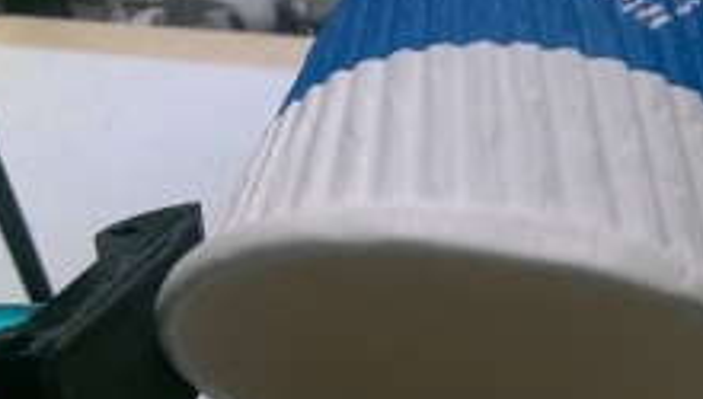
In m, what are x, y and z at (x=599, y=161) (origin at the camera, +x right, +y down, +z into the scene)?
(0.021, -0.003, 0.058)

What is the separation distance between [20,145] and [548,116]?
16.26 inches

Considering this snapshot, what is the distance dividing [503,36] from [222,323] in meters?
0.04

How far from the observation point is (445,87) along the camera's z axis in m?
0.07

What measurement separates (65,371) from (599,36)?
62 millimetres

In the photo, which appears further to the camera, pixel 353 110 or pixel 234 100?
pixel 234 100

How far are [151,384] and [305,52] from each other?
47.3 cm

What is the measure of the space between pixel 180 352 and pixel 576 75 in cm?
5.4

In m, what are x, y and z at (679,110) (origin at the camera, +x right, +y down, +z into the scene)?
(0.031, -0.009, 0.063)

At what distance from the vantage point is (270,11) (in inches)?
75.19

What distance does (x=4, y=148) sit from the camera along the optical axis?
41.8cm

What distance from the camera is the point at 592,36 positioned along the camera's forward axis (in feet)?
0.22

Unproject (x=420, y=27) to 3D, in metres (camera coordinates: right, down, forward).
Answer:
(0.008, -0.018, 0.074)

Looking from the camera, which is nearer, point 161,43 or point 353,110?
point 353,110

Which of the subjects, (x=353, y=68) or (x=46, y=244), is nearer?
(x=353, y=68)

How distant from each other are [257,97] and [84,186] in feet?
0.43

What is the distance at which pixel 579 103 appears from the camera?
0.06 m

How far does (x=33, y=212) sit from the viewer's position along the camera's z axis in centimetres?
35.8

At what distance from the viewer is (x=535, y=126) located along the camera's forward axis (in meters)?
0.06

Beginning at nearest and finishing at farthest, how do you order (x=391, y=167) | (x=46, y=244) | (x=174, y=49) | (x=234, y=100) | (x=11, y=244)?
1. (x=391, y=167)
2. (x=11, y=244)
3. (x=46, y=244)
4. (x=234, y=100)
5. (x=174, y=49)

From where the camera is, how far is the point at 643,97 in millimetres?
63

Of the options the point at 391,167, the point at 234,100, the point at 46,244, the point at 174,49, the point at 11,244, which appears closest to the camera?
the point at 391,167

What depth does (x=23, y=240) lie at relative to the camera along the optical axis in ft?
0.64
